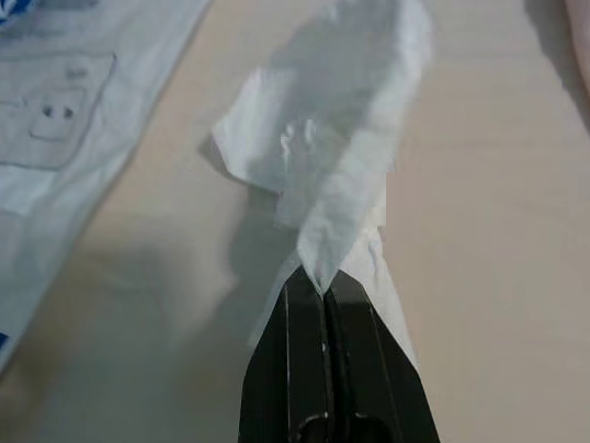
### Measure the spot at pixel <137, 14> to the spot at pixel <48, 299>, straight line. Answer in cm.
About 12.0cm, straight-line.

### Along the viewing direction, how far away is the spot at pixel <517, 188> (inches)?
That's 5.9in.

